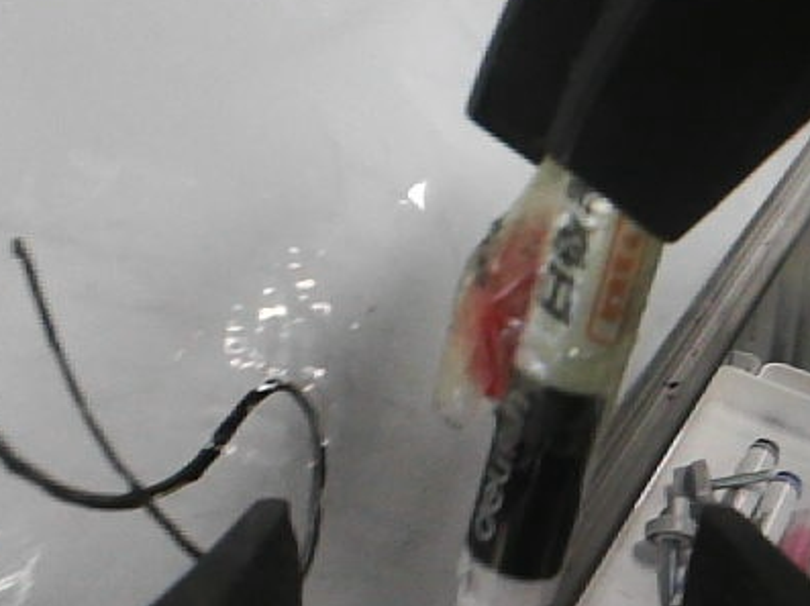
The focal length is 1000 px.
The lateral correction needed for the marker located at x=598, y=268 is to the right.
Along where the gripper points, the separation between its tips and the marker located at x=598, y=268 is 0.022 m.
